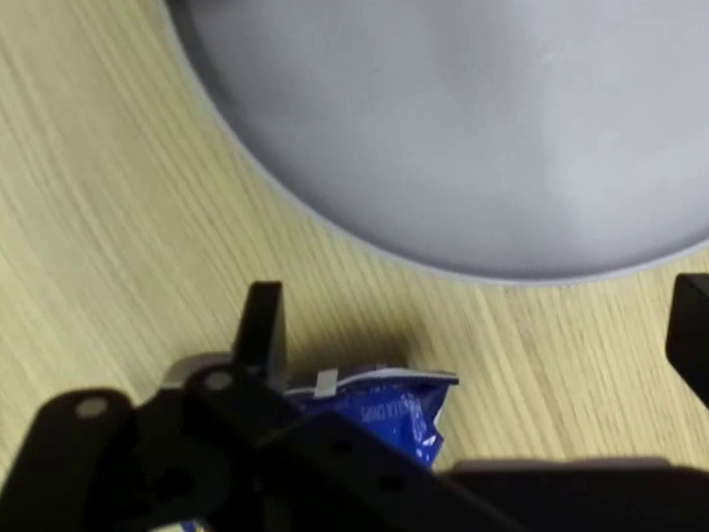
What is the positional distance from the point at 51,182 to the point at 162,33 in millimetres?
72

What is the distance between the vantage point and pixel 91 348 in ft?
0.961

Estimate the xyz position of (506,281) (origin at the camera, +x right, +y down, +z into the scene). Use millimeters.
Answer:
(56, 6, 263)

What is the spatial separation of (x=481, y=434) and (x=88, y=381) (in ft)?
0.543

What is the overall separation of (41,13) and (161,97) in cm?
5.0

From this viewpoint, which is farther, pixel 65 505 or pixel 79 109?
pixel 79 109

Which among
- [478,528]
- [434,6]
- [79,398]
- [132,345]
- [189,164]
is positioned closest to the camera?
[478,528]

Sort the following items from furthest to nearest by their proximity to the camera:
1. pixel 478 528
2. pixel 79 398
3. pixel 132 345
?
1. pixel 132 345
2. pixel 79 398
3. pixel 478 528

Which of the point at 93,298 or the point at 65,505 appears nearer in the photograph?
the point at 65,505

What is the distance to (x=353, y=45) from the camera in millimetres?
247

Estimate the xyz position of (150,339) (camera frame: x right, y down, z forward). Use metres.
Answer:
(-0.083, 0.030, 0.291)

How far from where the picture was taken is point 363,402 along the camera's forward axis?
0.256 m

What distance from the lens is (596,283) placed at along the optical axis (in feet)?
0.923

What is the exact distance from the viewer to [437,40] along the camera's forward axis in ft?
0.808

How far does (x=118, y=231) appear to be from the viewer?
0.902 feet

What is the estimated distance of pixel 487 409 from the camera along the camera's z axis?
0.991ft

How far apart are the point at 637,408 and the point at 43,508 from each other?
0.266 m

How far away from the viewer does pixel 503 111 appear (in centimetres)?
25.5

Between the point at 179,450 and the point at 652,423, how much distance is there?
0.250 m

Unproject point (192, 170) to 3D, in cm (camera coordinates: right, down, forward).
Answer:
(-6.1, -3.6, 26.6)

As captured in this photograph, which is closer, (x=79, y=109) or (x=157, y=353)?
(x=79, y=109)

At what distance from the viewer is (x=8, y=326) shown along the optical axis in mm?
290
